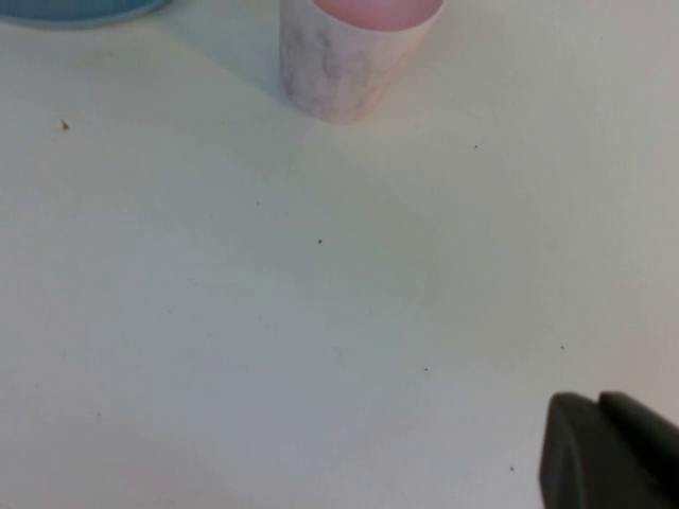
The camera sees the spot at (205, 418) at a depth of 28.6 centimetres.
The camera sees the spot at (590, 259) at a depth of 36.6 centimetres.
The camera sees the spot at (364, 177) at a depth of 35.2 centimetres.
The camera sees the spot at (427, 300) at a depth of 33.3 centimetres.
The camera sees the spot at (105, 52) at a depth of 34.5 centimetres.
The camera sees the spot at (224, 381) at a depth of 29.4 centimetres.
